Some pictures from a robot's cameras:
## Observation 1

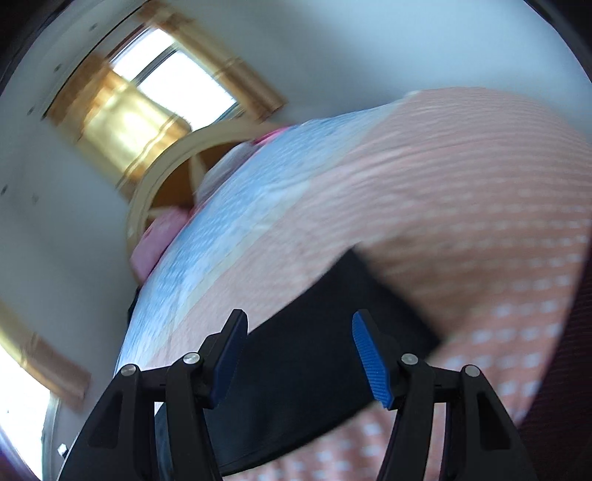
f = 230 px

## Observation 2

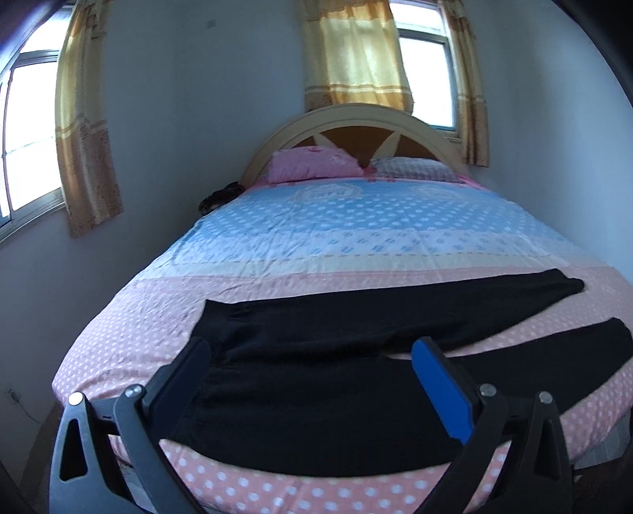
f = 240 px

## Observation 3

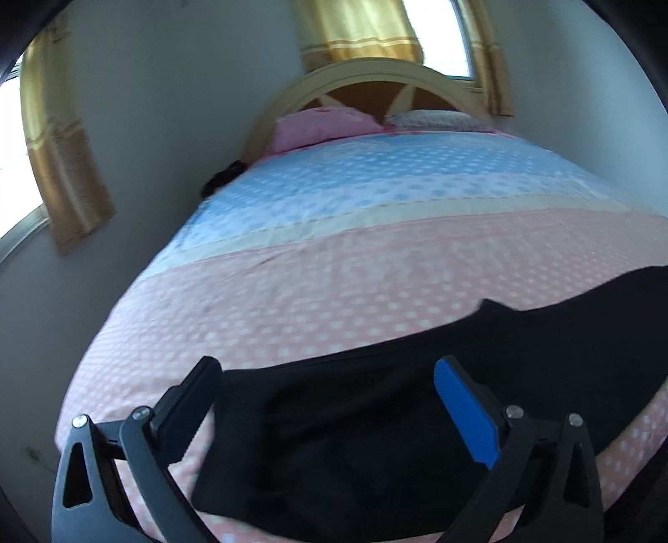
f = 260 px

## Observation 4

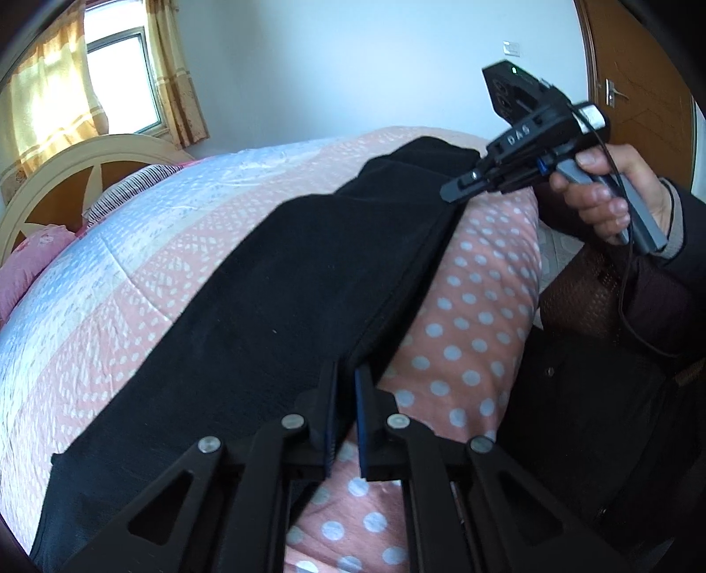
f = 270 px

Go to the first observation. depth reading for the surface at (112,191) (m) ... 1.44
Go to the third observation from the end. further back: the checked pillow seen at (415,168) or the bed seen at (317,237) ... checked pillow
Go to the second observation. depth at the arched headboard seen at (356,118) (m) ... 1.53
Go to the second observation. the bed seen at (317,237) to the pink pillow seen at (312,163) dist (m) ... 0.92
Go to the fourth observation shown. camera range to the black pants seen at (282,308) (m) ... 0.17
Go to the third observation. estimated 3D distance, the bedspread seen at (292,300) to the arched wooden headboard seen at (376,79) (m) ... 1.73
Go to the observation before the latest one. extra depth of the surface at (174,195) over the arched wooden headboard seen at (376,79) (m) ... 0.21
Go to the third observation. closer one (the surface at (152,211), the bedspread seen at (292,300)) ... bedspread seen at (292,300)
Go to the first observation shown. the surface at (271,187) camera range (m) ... 0.61
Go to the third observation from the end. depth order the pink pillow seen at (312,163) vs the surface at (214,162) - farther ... surface at (214,162)
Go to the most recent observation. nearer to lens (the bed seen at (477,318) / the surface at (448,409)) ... surface at (448,409)
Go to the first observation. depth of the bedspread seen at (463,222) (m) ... 0.16
